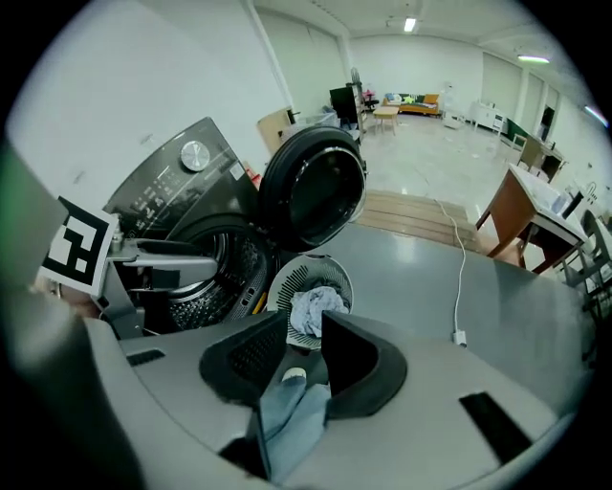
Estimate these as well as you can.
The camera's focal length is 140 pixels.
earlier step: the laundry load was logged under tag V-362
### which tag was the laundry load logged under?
the load was logged under tag V-362.

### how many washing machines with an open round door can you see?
just one

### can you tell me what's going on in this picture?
a gripper is over a basket with pale cloth in it, beside an open front-loading washer in a large white room.

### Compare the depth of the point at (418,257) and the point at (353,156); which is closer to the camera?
point at (353,156)

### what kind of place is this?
it's a big, bright indoor room with white walls and some furniture spread around.

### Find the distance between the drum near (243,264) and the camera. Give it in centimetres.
65.4

